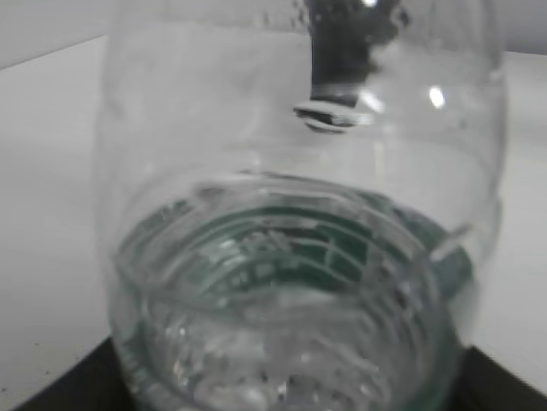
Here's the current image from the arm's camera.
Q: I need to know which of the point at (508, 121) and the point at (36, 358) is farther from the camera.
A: the point at (508, 121)
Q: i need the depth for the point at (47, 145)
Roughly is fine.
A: 12 inches
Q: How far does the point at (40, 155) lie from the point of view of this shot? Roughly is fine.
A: 12 inches
